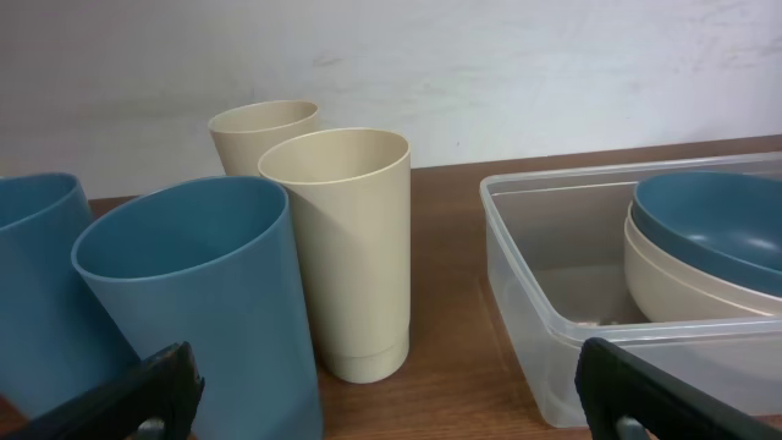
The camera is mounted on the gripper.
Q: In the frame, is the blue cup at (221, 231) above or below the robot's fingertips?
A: above
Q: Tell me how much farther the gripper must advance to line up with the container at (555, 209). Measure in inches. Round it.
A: approximately 10 in
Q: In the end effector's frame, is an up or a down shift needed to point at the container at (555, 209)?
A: down
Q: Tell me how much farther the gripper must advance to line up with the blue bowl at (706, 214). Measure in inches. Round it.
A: approximately 10 in
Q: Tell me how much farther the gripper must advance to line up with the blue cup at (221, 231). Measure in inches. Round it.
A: approximately 6 in
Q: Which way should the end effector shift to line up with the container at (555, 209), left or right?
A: right
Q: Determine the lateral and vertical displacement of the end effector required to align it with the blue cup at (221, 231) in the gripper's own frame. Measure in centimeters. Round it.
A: left 10 cm, then down 4 cm
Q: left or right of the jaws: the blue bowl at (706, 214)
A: right
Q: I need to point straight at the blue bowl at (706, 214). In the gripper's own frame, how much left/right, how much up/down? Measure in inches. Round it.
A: right 11 in, then down 3 in
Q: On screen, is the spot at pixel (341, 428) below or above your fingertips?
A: below
